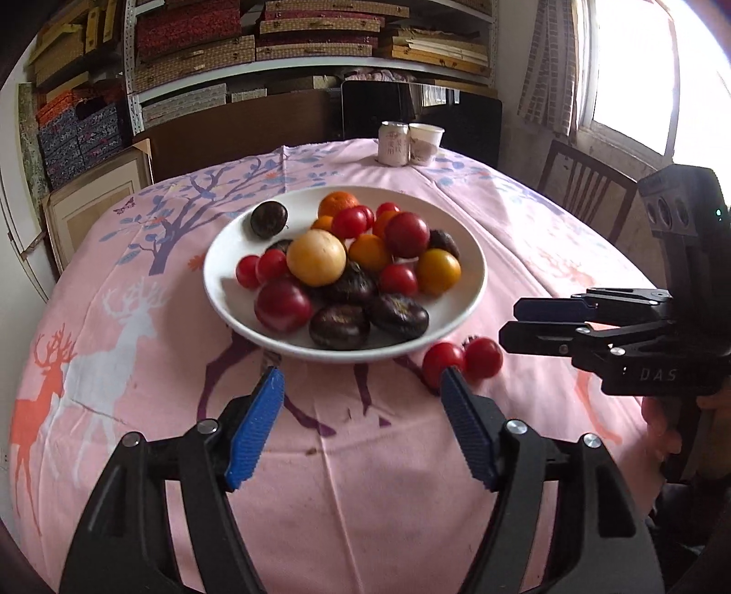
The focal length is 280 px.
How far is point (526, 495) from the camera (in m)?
0.046
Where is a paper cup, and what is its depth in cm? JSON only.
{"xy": [424, 142], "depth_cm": 49.8}
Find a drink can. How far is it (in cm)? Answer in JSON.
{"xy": [392, 142], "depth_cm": 49.2}
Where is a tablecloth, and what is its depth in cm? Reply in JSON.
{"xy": [365, 493], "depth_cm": 13.0}
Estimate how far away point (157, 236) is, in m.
0.325
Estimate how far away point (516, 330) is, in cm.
13.7
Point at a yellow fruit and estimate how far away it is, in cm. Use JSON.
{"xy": [315, 257], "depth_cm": 18.4}
